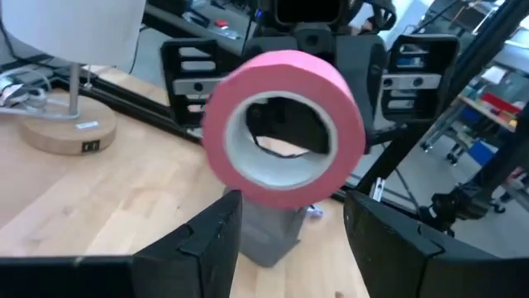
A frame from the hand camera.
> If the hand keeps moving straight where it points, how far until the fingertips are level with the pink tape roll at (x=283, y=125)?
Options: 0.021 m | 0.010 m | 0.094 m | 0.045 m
0.045 m
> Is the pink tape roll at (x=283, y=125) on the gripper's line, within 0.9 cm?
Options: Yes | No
No
